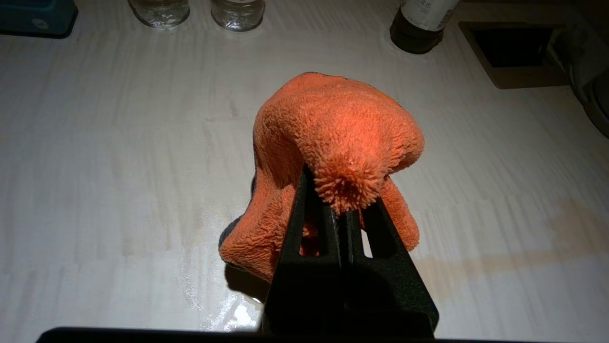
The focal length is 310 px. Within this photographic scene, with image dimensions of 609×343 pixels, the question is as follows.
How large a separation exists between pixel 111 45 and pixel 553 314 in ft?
1.727

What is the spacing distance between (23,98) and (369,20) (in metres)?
0.411

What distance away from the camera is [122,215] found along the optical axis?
0.261m

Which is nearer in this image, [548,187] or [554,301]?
[554,301]

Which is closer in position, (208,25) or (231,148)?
(231,148)

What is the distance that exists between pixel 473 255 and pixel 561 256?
10.3cm

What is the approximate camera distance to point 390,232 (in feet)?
0.300

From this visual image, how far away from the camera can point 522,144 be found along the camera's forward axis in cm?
37.6

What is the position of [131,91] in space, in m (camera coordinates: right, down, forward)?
(-0.178, -0.087, 0.316)

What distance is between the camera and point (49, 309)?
224mm

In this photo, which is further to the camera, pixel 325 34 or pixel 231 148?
pixel 325 34

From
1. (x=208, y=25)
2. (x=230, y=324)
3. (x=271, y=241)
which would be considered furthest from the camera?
(x=208, y=25)

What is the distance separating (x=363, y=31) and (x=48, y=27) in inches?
14.19

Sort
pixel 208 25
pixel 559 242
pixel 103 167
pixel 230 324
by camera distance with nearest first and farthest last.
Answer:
1. pixel 230 324
2. pixel 103 167
3. pixel 559 242
4. pixel 208 25

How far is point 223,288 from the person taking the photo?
24.9 cm

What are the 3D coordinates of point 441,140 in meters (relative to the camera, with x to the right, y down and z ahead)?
(0.159, -0.041, 0.356)

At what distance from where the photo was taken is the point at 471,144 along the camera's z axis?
0.361 metres

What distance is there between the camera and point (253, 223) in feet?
0.484

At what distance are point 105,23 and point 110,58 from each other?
0.056 metres

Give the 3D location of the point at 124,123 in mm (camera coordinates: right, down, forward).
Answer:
(-175, -51, 299)

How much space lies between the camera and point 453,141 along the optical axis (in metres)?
0.359

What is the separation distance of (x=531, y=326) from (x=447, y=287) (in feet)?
0.275

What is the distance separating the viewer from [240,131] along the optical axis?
316 millimetres
